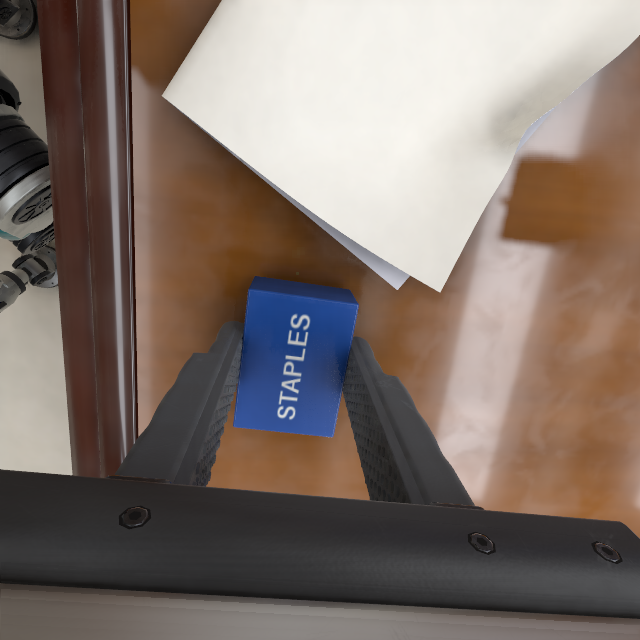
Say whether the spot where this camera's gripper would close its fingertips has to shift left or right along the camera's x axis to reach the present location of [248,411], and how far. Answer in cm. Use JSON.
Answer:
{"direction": "left", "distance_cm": 2.1}

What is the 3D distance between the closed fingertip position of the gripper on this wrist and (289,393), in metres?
0.024

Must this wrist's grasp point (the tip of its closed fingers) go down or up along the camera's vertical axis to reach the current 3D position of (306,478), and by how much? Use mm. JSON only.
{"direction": "down", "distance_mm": 82}

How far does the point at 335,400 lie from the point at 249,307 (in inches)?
2.41

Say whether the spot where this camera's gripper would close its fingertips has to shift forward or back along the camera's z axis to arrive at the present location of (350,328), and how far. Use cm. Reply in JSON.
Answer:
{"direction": "back", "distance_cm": 2.2}

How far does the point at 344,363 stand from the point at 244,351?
0.047 m

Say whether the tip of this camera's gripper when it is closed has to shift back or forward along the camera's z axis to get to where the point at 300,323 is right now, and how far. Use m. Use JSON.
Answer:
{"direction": "back", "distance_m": 0.024}

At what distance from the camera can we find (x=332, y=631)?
52mm

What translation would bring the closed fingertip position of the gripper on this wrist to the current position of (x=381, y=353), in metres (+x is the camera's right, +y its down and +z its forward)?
(0.048, 0.003, 0.022)

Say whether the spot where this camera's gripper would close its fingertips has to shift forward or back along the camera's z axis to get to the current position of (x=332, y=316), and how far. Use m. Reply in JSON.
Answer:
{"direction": "back", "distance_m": 0.024}

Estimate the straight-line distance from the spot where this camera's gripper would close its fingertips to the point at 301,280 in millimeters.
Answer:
38

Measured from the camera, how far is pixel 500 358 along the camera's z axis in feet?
0.771

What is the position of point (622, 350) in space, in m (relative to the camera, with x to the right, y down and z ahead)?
(0.178, 0.018, 0.239)

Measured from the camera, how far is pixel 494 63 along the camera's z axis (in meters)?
0.186

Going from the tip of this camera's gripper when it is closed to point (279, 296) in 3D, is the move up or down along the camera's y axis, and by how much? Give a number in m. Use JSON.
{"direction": "up", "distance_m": 0.026}

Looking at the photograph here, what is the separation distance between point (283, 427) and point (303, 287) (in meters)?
0.069

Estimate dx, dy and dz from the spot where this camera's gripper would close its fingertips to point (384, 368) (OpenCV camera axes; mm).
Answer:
(50, 12, 25)

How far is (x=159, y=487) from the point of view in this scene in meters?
0.072

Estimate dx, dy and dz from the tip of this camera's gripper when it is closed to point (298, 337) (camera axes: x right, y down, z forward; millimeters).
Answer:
(3, -8, -22)

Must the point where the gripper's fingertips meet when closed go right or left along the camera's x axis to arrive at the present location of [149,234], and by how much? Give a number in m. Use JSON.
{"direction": "left", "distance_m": 0.072}
